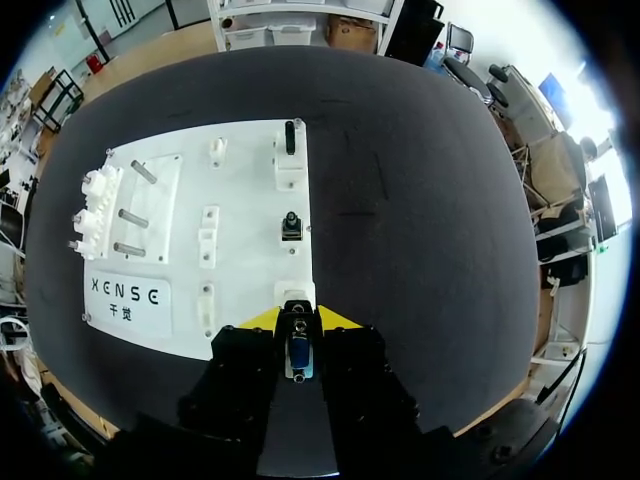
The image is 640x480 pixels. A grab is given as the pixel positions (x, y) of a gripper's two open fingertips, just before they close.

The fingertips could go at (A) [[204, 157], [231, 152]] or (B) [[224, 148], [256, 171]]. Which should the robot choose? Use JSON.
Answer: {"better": "A", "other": "finger_hits_object"}

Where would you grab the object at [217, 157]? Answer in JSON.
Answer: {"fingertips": [[203, 153], [233, 151]]}

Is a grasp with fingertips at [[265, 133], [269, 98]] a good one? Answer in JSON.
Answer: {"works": false, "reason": "misses"}

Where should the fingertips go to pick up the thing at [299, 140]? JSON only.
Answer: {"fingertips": [[262, 153], [316, 147]]}

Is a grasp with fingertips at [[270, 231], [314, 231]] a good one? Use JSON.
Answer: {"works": true}

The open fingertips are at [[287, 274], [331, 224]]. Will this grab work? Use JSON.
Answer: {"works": false, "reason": "slips"}

